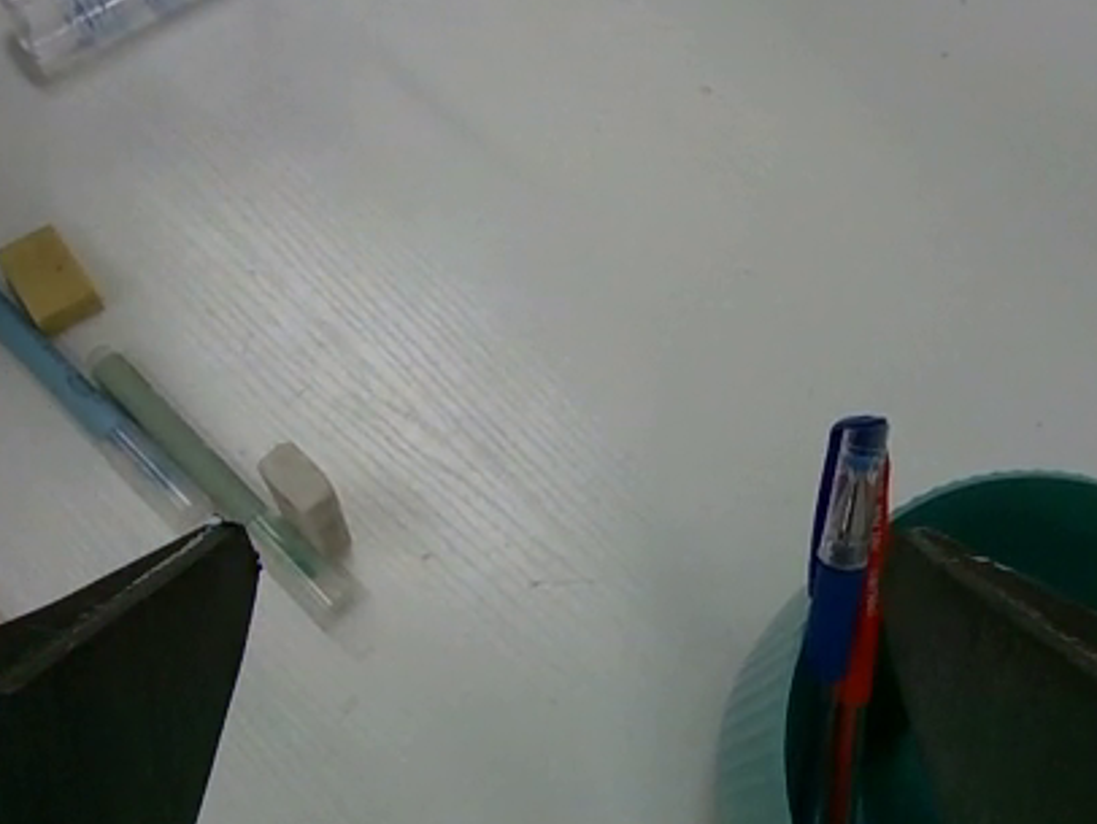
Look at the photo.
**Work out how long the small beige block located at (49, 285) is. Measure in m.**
about 0.035 m

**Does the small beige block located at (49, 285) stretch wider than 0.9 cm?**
yep

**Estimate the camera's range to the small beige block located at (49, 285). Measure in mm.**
about 353 mm

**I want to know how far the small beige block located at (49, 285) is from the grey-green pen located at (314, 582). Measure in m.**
about 0.135 m

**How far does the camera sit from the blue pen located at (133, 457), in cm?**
about 34.0 cm

